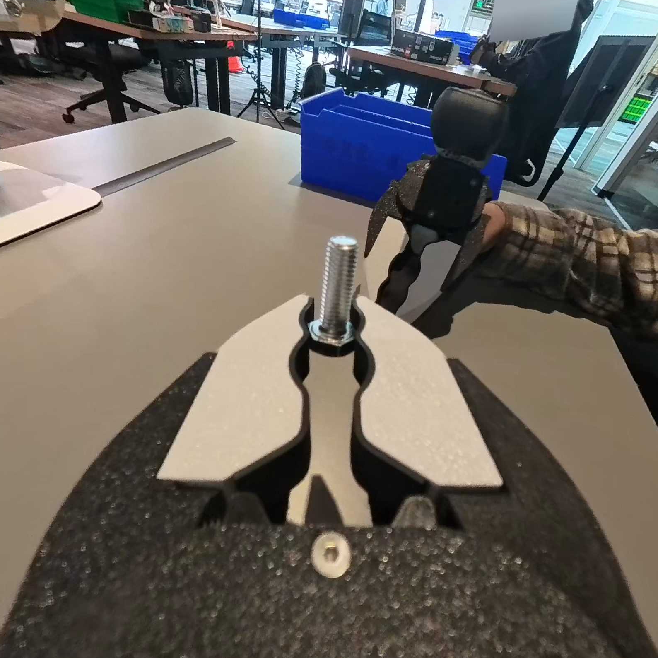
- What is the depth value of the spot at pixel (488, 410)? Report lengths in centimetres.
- ~7.9 centimetres.
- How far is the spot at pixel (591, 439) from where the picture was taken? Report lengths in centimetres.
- ~24.3 centimetres.
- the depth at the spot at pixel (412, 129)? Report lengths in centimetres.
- ~58.2 centimetres.
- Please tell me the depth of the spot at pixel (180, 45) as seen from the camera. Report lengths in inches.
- ~80.2 inches.
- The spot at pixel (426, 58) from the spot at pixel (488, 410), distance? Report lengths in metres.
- ~2.061 metres.
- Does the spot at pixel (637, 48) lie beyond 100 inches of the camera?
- No.
